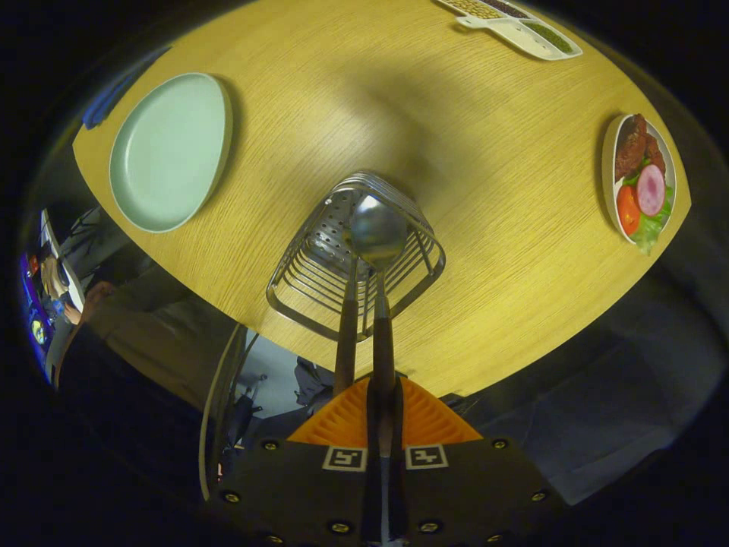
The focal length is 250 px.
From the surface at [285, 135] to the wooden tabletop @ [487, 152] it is eighteen centimetres.
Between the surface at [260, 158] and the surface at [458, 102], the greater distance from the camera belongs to the surface at [260, 158].
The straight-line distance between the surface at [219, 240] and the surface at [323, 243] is twelve centimetres.
